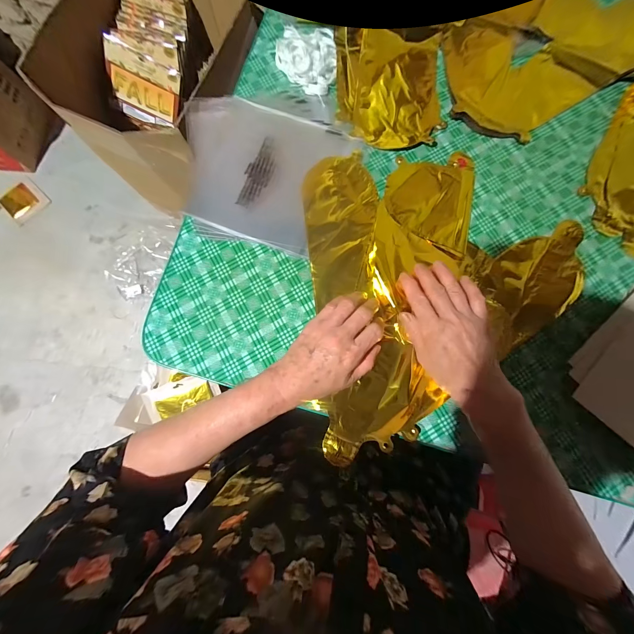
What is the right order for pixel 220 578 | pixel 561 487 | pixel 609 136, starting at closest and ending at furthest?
pixel 220 578 → pixel 561 487 → pixel 609 136

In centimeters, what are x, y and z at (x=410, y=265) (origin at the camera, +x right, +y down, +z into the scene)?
(12.6, -6.9, 35.8)

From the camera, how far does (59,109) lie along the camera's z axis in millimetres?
614

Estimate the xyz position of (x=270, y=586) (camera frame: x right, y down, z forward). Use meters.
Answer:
(-0.031, 0.182, 0.179)

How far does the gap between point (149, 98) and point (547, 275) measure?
106.1 cm

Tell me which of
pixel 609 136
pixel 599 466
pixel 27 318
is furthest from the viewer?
pixel 27 318

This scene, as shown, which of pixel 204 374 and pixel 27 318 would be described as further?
pixel 27 318

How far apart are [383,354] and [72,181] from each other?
4.847 ft

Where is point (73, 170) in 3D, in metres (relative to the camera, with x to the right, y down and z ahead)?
(-1.003, -0.604, 1.096)

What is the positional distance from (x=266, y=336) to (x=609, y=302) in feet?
1.477

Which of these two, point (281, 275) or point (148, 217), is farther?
point (148, 217)

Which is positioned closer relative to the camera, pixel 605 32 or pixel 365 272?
pixel 365 272

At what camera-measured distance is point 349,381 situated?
1.042ft

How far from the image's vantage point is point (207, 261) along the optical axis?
0.369 metres

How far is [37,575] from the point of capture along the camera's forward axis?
179 mm

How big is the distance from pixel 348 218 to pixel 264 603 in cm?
38.3

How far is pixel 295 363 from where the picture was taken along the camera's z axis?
0.311 metres

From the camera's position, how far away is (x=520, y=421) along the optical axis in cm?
27.9

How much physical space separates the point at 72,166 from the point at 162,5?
0.738m

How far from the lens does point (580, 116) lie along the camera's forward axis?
1.307 ft

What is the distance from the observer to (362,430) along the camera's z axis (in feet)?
1.075

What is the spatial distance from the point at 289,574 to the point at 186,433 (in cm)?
16.6

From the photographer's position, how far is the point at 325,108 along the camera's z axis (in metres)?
0.402
